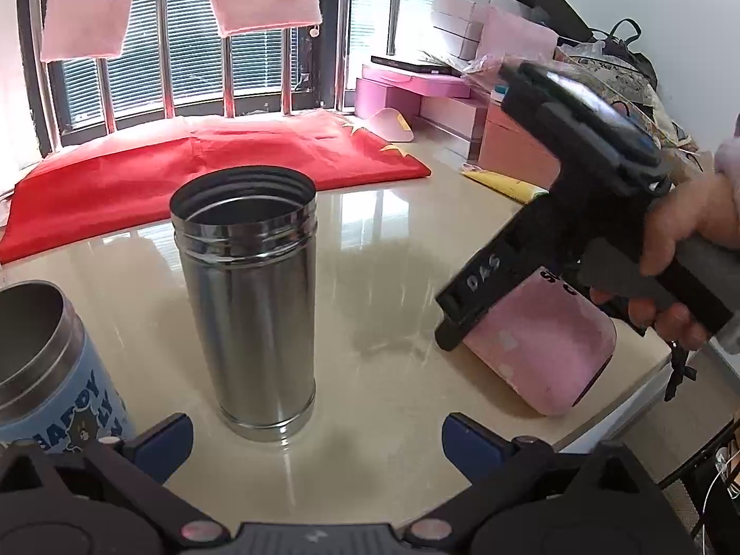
Were the pink cup at (546, 348) swapped with the tall steel cup at (250, 306), would the pink cup at (546, 348) move toward the right side of the frame?
Answer:
No
Starting at the tall steel cup at (250, 306) and applying the offset to the pink cup at (546, 348) twice, on which side of the pink cup at (546, 348) do you land, left or right?
Answer:
Right
